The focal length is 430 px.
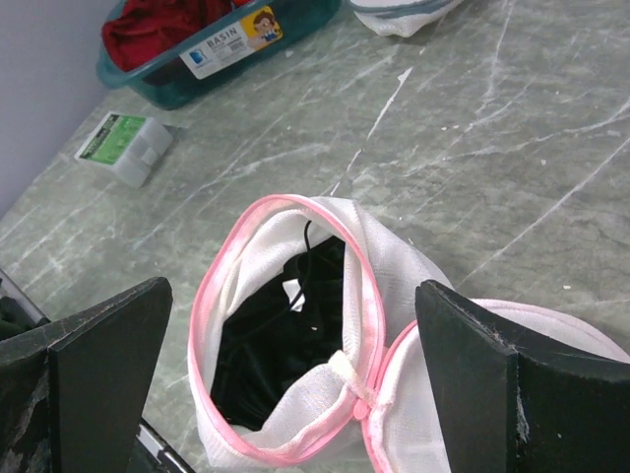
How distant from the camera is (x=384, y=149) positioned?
41.4 centimetres

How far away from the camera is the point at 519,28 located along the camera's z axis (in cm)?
42.2

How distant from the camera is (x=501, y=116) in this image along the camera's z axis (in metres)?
0.38

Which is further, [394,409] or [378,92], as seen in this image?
[378,92]

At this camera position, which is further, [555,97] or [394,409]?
[555,97]

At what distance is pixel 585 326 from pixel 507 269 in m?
0.08

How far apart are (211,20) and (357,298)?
1.508 feet

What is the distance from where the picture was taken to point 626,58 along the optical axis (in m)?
0.36

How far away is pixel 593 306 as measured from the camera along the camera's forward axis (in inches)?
11.05

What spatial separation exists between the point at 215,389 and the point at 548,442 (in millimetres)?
239

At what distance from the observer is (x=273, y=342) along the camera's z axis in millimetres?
300

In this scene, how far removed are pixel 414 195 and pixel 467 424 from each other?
289mm

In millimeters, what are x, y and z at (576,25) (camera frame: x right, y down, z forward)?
(245, -198, 398)

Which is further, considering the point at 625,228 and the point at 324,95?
the point at 324,95

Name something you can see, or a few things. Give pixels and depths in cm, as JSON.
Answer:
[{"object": "black bra", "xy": [279, 335], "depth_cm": 30.1}]

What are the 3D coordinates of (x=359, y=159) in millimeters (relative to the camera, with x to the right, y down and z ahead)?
(44, -76, 420)

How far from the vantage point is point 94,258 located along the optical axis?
50.5cm

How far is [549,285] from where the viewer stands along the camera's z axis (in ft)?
0.97
